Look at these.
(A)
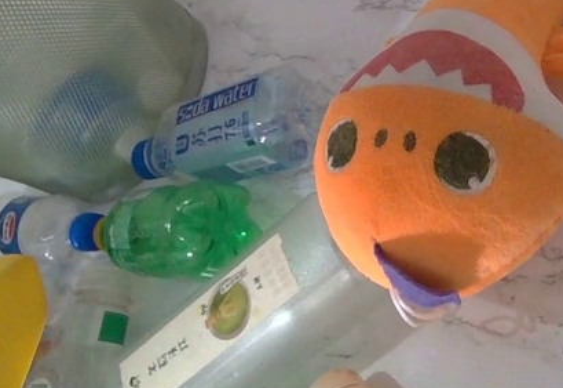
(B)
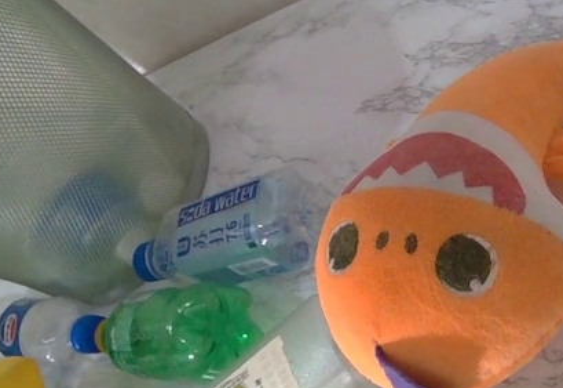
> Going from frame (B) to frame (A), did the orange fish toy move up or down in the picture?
Up.
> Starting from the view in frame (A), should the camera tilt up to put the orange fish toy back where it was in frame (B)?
Yes.
